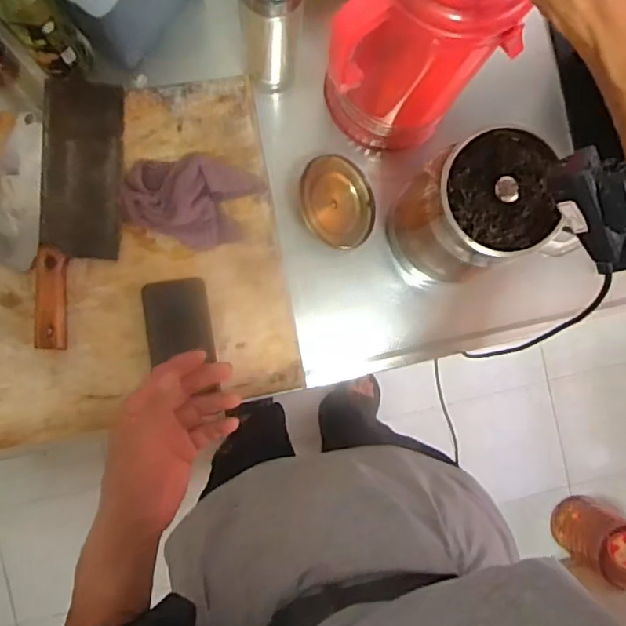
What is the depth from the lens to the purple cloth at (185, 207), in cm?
68.3
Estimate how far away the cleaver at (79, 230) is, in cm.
65.3
